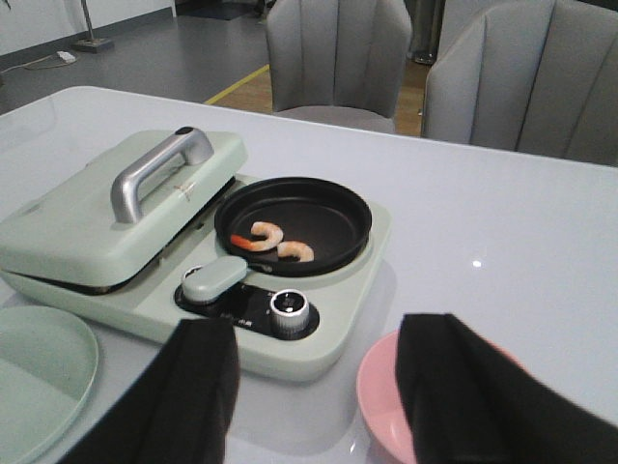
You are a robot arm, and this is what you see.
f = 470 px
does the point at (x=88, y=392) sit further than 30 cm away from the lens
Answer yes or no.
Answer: Yes
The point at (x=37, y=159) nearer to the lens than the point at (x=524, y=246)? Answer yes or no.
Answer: No
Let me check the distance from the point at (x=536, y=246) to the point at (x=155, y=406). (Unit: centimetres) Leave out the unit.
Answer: 59.1
